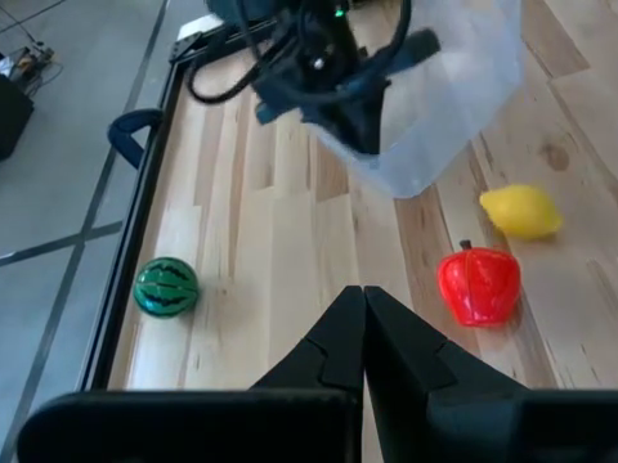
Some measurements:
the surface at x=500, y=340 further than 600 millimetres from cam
No.

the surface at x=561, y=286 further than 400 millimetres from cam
No.

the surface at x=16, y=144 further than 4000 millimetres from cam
No.

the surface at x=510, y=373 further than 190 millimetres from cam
Yes.

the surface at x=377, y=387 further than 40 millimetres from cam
Yes.

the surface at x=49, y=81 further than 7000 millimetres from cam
No.

